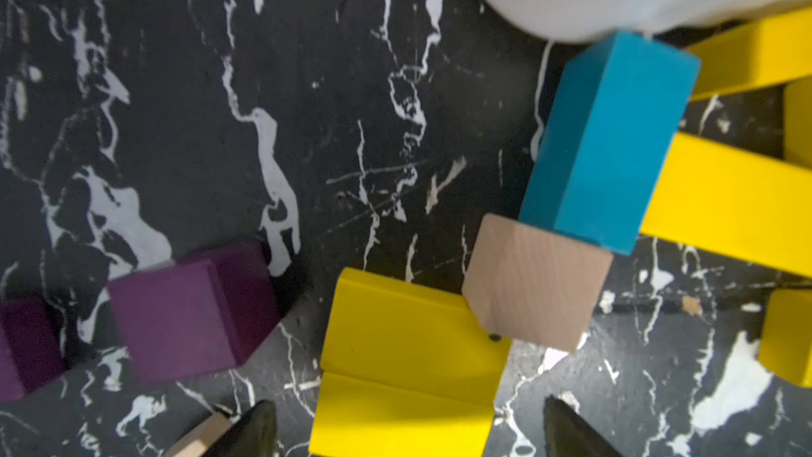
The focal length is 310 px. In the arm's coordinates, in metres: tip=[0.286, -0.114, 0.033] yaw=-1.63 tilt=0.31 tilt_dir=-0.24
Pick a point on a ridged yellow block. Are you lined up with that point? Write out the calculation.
Ridged yellow block: at (406, 379)
Where the gripper would land: (411, 398)
Error right in the image: about -0.001 m
Error up in the image: about 0.006 m
Image right, in the arm's axes = (cos(yaw), sin(yaw)) = (cos(-1.63), sin(-1.63)) = (-0.059, -0.998)
Image up, in the arm's axes = (-sin(yaw), cos(yaw)) = (0.998, -0.059)
Move = error right * image right + error up * image up = -0.001 * (-0.059, -0.998) + 0.006 * (0.998, -0.059) = (0.006, 0.001) m
New position = tip + move = (0.286, -0.114) + (0.006, 0.001) = (0.292, -0.113) m
Length of the move = sqrt(0.006^2 + 0.001^2) = 0.006 m
Lined up (within 0.02 m)? 0.006 < 0.02, so yes
